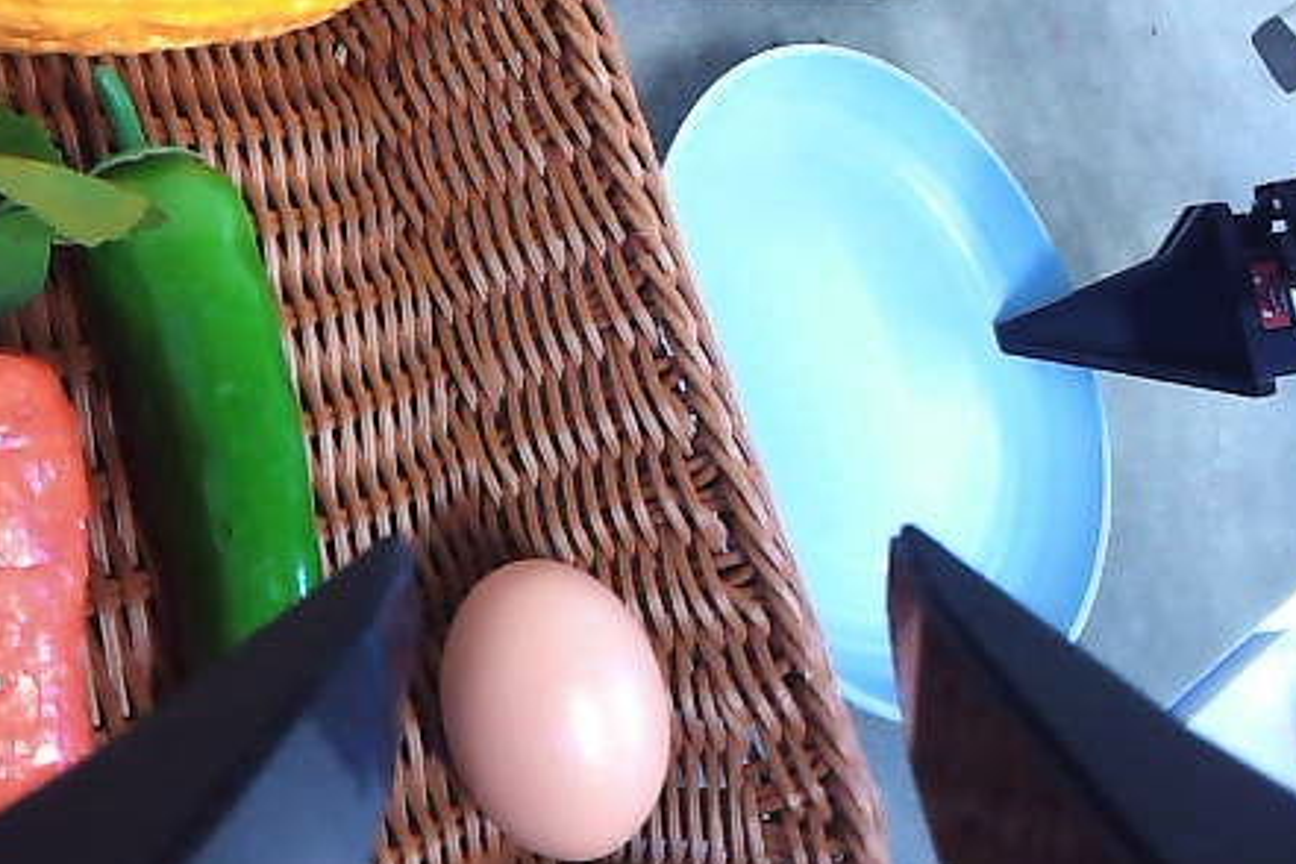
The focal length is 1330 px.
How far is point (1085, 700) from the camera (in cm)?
9.2
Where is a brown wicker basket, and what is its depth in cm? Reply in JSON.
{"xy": [439, 151], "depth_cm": 31.0}
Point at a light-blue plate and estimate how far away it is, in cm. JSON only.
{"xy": [862, 239], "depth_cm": 44.4}
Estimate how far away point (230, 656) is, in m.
0.100
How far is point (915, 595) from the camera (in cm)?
11.3
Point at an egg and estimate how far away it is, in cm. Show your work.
Position in the image: (556, 703)
Edges: (442, 709), (668, 709)
Apparent size = 668 − 442 = 226 px
Real size ≈ 4.5 cm
Depth = focal length × real size ÷ apparent size = 1330 × 4.5 ÷ 226 = 26.5 cm
